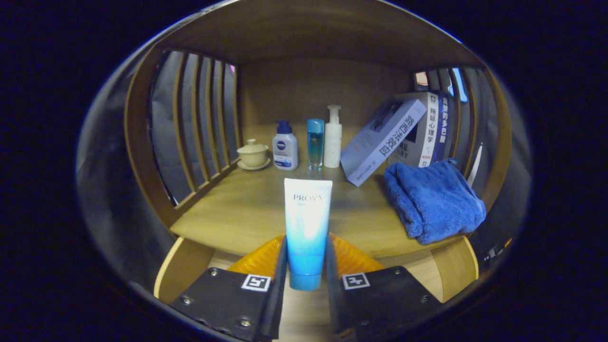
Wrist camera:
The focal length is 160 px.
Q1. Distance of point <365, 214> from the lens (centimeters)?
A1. 23.5

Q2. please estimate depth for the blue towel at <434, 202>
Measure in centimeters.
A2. 16.2

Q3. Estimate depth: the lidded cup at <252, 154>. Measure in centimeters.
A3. 39.3

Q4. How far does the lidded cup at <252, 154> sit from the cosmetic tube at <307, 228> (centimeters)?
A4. 32.6

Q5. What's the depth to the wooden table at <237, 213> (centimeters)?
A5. 23.4

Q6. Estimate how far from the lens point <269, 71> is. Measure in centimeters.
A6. 36.5

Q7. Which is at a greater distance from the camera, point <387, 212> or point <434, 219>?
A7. point <387, 212>

